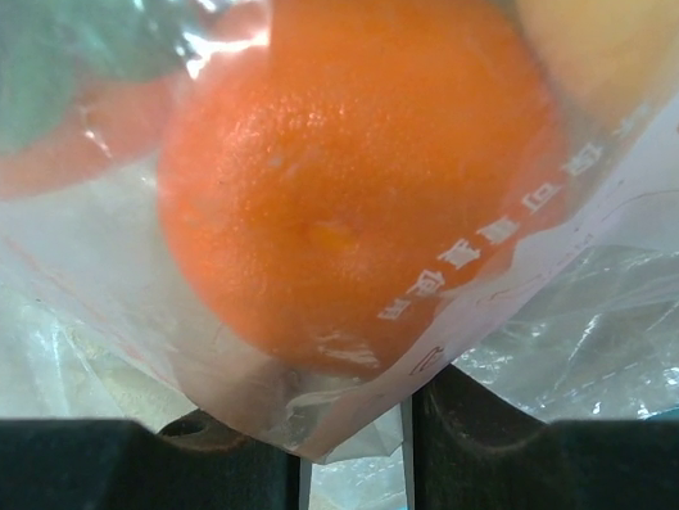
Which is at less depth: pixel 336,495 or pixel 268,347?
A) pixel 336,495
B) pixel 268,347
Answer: B)
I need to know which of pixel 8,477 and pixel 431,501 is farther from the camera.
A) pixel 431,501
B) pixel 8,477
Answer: A)
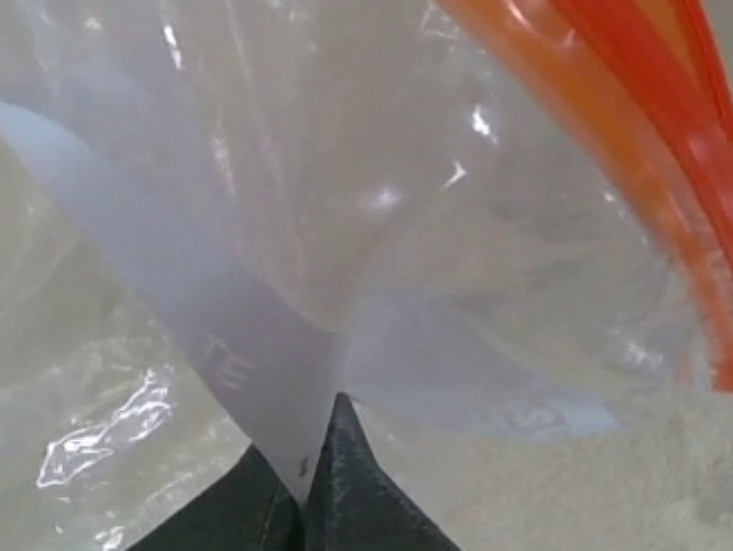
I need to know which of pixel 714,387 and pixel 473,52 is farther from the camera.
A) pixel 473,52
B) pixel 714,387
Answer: B)
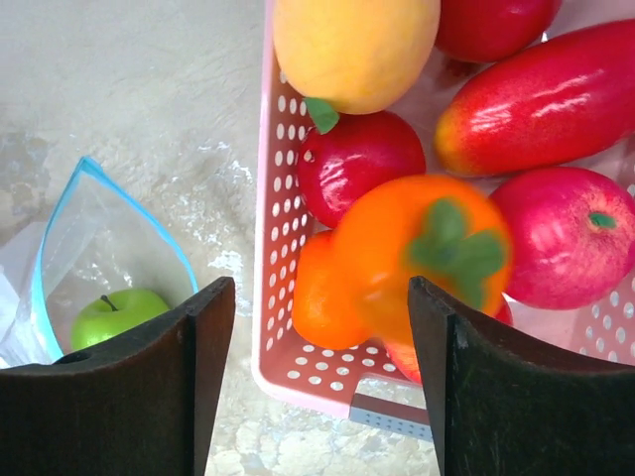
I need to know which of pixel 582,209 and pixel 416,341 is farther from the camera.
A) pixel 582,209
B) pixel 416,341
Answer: A)
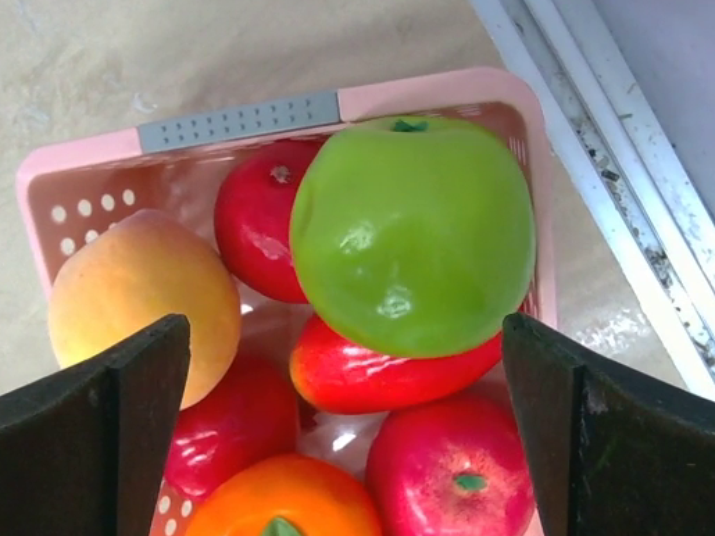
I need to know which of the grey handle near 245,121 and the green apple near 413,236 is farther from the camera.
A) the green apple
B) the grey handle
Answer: B)
